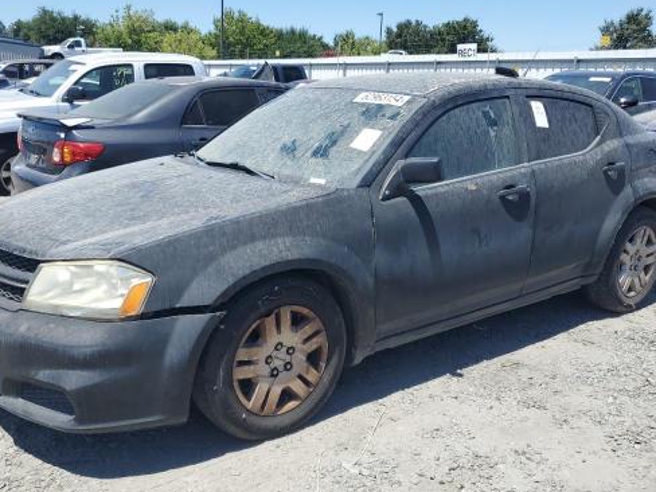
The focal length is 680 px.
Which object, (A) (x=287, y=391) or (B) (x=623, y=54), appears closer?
(A) (x=287, y=391)

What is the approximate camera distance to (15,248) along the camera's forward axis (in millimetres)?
2992

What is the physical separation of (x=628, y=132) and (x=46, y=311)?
13.0 ft

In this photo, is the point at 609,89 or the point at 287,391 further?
the point at 609,89

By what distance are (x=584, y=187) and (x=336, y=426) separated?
2263mm

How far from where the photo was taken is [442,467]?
9.92 feet

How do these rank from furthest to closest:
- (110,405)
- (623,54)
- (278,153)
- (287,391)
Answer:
(623,54) > (278,153) > (287,391) > (110,405)

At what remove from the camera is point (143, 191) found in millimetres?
3499

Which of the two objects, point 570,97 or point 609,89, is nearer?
point 570,97

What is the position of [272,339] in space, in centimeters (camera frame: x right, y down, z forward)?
(-25, 42, 309)

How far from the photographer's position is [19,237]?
3.06 metres

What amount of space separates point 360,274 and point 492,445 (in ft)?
3.37

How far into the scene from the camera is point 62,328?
8.90 feet

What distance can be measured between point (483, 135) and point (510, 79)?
0.51m

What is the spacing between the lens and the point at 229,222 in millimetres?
3011

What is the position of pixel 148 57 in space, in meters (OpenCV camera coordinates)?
(-2.47, -2.60, 9.47)

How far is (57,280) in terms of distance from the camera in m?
2.79

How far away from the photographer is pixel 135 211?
3.18 meters

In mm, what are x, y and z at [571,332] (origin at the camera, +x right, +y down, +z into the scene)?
(1668, 593, 4628)

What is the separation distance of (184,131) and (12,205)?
338 centimetres

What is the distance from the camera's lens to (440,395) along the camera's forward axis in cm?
369

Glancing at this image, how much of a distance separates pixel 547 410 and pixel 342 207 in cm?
154

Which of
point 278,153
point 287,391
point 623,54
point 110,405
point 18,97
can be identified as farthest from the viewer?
point 623,54
